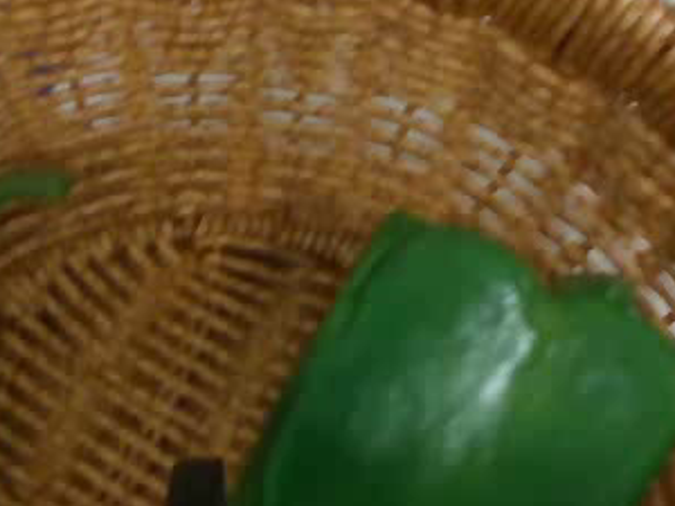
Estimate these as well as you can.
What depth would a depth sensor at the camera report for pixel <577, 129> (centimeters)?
25 cm

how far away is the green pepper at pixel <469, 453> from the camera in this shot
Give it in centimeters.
21 cm

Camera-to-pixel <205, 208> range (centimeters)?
27 cm

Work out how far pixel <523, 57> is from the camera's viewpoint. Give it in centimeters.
24 cm

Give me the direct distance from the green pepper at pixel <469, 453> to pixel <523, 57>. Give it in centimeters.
7 cm

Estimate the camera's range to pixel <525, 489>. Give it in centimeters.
21 cm

